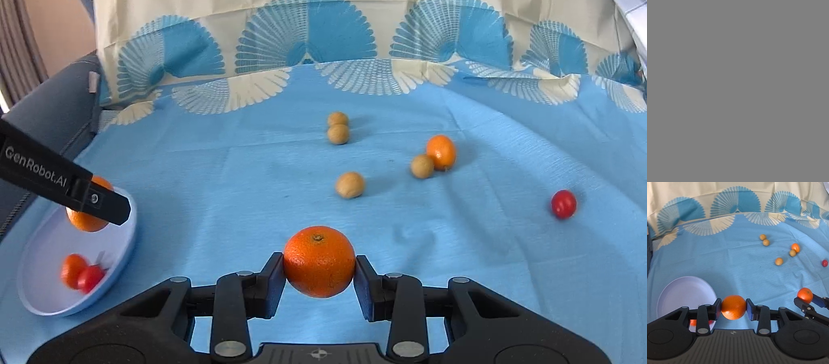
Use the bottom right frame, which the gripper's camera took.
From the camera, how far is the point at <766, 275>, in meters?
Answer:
0.320
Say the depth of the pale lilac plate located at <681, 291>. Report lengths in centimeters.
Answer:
28.0
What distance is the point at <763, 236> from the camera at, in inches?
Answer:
15.1
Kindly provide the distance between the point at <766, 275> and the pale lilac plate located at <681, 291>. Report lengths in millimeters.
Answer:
268
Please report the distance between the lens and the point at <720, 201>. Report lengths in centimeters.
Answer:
40.8
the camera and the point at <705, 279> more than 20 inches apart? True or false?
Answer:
False.
